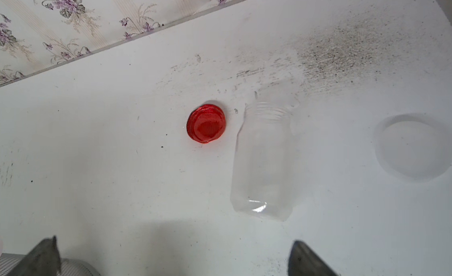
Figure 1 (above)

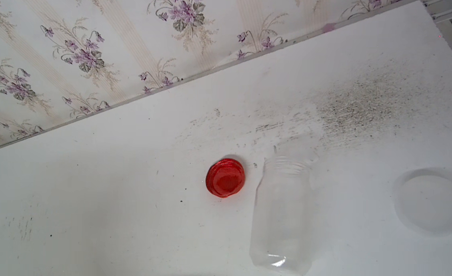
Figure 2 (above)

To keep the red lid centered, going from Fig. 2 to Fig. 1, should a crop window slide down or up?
up
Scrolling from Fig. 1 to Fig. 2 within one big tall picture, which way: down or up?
up
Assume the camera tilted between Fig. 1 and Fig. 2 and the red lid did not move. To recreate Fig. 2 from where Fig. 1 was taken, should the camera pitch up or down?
up
